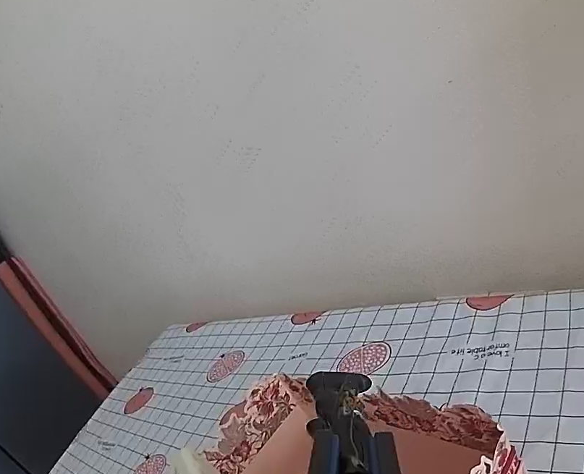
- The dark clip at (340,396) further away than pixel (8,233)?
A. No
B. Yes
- A
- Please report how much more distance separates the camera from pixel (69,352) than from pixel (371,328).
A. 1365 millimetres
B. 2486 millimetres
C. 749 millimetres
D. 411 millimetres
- C
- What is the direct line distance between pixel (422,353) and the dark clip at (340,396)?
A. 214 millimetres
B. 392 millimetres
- B
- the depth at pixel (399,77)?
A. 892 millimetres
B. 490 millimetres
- B
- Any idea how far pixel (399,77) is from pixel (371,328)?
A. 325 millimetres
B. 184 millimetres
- A
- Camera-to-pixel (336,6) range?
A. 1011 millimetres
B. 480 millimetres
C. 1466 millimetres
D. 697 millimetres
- B
